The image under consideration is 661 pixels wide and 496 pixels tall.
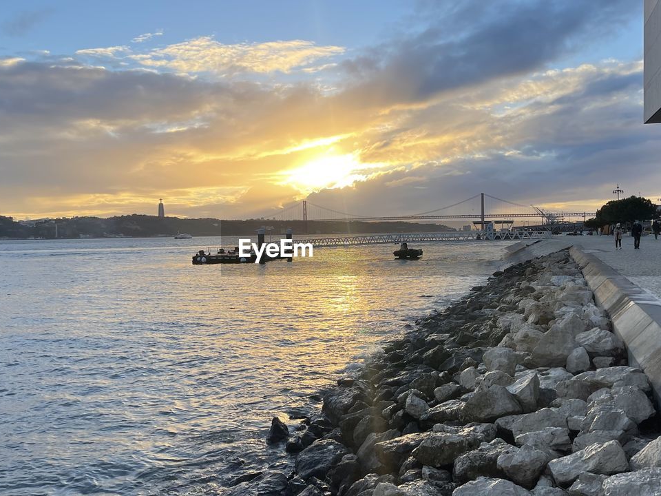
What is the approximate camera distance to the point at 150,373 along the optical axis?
10.8 metres

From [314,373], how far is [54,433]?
4054mm

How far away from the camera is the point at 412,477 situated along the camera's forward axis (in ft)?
14.8

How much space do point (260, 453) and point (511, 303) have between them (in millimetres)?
8837

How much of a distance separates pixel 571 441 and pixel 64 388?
8.46 meters

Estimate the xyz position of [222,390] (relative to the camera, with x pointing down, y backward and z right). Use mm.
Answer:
(2222, -9291, -1679)

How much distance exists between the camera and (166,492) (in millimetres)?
5713

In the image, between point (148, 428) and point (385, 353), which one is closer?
point (148, 428)

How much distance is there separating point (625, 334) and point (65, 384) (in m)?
8.89

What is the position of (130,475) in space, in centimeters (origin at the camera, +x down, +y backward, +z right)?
(235, -618, -206)

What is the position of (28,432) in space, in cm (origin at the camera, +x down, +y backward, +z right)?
(239, -782, -392)

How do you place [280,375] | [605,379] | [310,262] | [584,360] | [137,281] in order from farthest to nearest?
[310,262] → [137,281] → [280,375] → [584,360] → [605,379]

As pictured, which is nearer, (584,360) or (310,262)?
(584,360)

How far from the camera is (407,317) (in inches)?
644

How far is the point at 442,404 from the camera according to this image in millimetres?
5886

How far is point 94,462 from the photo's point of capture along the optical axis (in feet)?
21.7

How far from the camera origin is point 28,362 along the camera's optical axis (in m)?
12.5

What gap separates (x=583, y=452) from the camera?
12.7ft

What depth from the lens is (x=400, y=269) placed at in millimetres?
40064

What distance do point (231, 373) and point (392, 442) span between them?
567 centimetres

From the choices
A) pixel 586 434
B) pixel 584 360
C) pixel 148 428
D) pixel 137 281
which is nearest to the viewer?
pixel 586 434

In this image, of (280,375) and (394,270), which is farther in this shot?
(394,270)

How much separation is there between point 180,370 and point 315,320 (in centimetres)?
618
